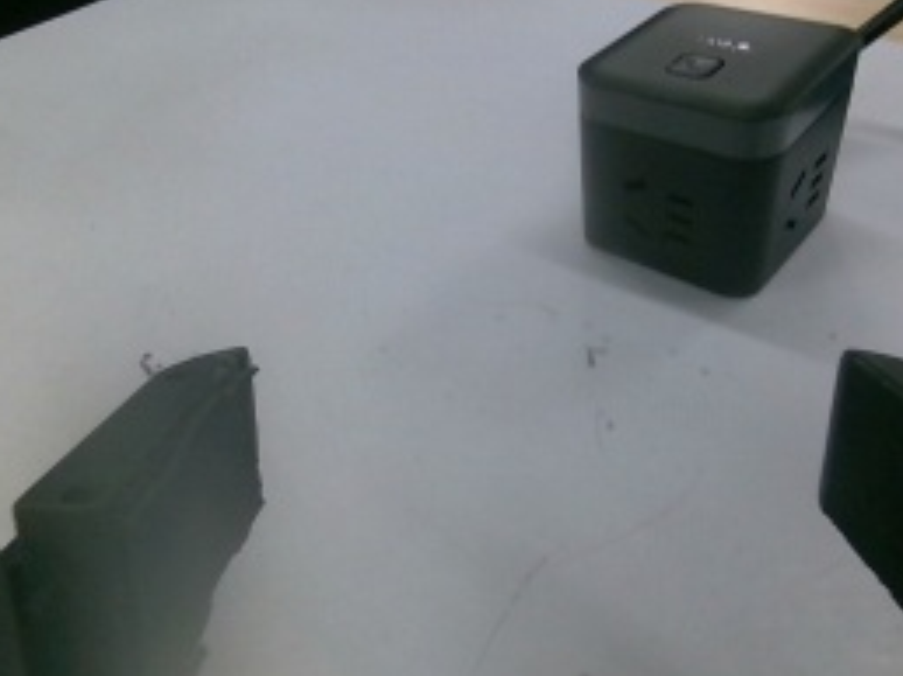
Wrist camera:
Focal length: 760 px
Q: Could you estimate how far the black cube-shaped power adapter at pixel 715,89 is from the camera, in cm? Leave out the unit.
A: 18.7
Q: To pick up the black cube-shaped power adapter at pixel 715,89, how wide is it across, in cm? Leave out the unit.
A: 7.2
